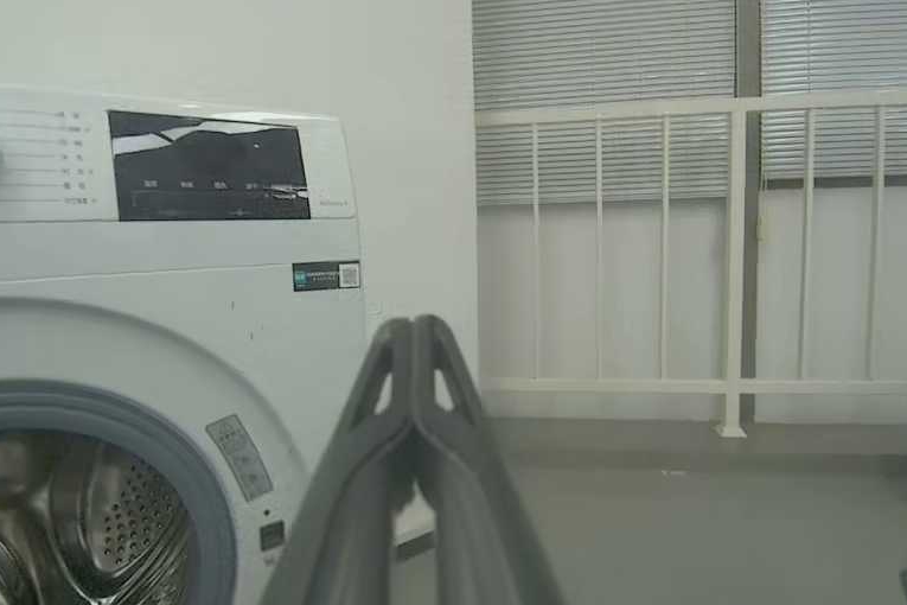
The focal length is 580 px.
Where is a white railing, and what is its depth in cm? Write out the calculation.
Position in the image: (862, 386)
Opposite edges: (838, 91), (846, 393)
Size in the image = √((846 − 838)² + (393 − 91)²) = 302 px
Physical size ≈ 99.7 cm
Depth = focal length × physical size / size in the image = 580 × 99.7 / 302 = 191.5 cm
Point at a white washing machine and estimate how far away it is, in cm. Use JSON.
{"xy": [24, 300], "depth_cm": 40.2}
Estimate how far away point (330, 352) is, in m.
0.537
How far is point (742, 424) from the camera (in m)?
2.038
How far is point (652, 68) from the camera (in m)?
1.898
